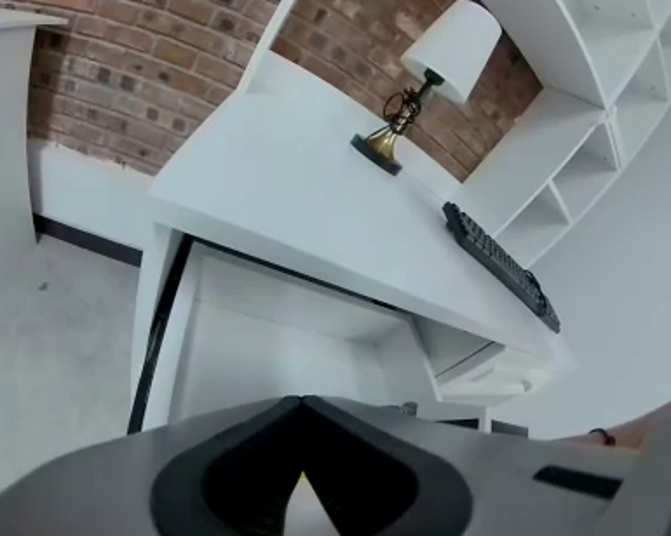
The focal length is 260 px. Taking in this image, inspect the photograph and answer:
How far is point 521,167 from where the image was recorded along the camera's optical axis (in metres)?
0.662

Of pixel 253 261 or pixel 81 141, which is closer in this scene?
pixel 253 261

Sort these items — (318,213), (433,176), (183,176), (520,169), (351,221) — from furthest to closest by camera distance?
(433,176) > (520,169) > (351,221) > (318,213) > (183,176)

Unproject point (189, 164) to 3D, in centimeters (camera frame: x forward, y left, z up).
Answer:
(13.9, 8.8, 6.4)

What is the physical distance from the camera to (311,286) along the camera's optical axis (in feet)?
1.035

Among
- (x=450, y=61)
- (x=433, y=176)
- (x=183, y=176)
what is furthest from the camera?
(x=433, y=176)

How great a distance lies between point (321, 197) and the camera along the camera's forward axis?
224 millimetres

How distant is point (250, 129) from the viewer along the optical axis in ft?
0.814

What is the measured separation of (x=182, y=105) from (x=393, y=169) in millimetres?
580

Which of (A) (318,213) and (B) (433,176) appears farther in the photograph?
(B) (433,176)

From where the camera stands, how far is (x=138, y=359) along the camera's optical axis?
0.218 meters

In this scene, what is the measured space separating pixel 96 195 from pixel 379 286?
97.7 cm

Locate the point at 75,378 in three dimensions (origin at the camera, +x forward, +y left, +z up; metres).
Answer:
(0.503, 0.730, -0.323)

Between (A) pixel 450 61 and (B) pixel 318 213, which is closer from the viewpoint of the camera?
(B) pixel 318 213

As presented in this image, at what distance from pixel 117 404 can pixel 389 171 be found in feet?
3.113

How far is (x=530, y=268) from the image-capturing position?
1117 mm

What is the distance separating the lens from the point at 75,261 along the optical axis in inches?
27.07

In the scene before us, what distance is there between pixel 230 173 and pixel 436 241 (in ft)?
0.974

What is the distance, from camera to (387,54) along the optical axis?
59.4 centimetres

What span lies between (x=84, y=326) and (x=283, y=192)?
0.885 meters

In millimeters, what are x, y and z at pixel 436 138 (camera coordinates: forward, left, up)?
(792, -334, 417)

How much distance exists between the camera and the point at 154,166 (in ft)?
2.174

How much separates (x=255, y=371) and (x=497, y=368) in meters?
0.356
